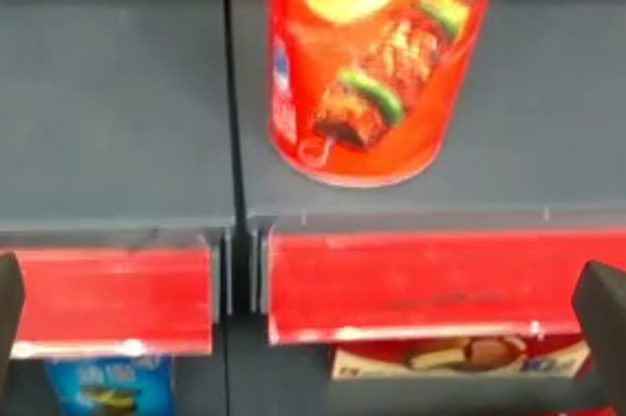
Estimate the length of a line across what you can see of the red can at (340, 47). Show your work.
True size ≈ 6.0 cm
Opposite edges: (270, 47), (470, 47)
Size in the image = 470 - 270 = 200 px
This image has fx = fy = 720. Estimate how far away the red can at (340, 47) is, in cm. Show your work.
Depth = focal length · true size / size in the image = 720 · 6.0 / 200 = 21.6 cm
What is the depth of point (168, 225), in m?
0.241
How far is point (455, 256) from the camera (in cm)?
23.9
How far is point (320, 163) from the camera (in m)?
0.241
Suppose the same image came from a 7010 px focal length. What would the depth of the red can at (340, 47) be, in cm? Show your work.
Depth = focal length · true size / size in the image = 7010 · 6.0 / 200 = 210.3 cm
